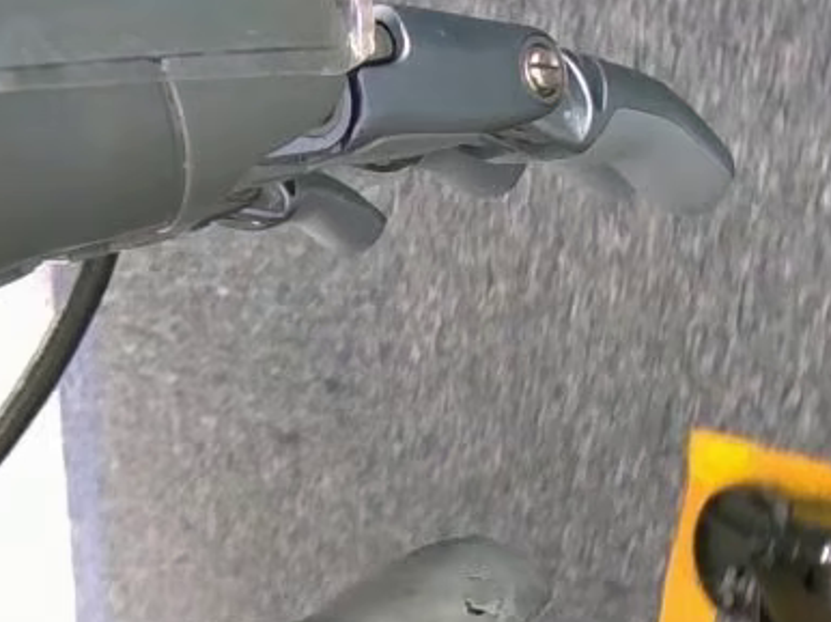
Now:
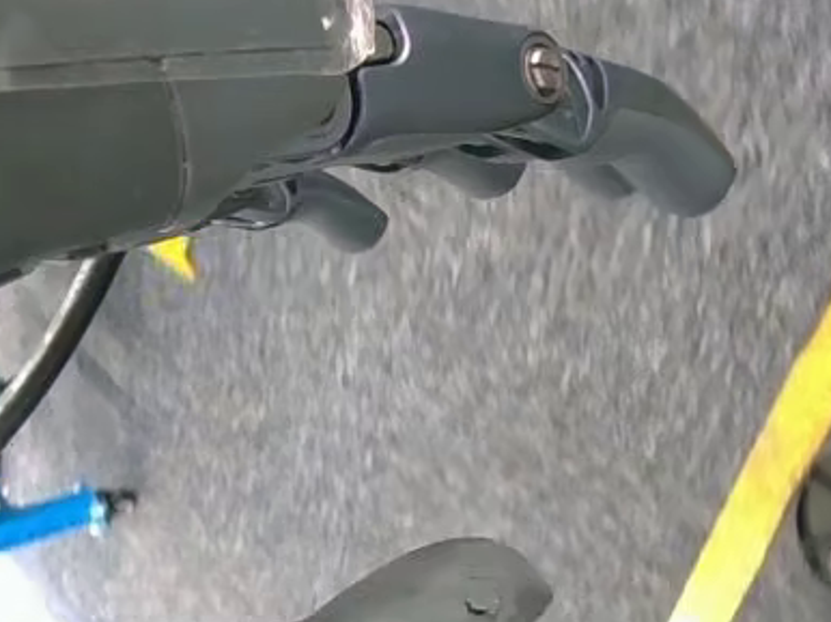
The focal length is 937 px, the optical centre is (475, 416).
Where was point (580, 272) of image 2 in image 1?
[500, 300]
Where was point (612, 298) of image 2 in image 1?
[531, 326]
